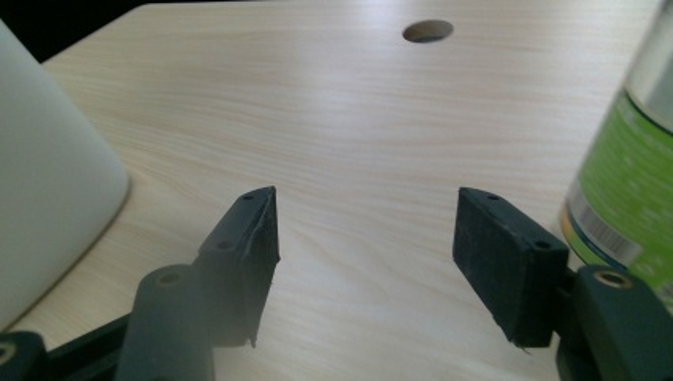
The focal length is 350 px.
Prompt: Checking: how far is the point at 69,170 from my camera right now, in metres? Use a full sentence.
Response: From where the picture was taken, the point at 69,170 is about 0.218 metres away.

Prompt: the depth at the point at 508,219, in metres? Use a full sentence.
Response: The camera sees the point at 508,219 at a depth of 0.081 metres.

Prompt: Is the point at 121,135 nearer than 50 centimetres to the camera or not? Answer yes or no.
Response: yes

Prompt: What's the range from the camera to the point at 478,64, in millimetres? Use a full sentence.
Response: The point at 478,64 appears at a camera distance of 295 millimetres.

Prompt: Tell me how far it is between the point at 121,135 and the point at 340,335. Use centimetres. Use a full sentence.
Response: The straight-line distance between the point at 121,135 and the point at 340,335 is 29.4 centimetres.

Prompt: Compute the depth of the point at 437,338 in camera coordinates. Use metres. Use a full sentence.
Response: In this image, the depth of the point at 437,338 is roughly 0.159 metres.

